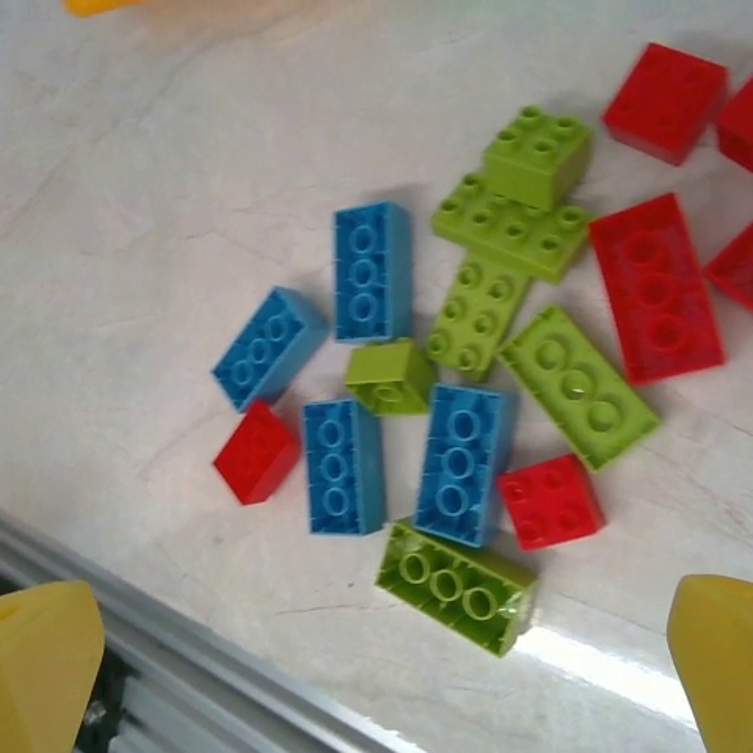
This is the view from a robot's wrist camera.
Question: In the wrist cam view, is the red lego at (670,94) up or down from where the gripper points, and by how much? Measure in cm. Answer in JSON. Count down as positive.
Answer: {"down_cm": -6.7}

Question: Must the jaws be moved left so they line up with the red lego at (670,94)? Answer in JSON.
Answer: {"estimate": false}

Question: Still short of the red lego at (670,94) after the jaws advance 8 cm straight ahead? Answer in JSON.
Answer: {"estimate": true}

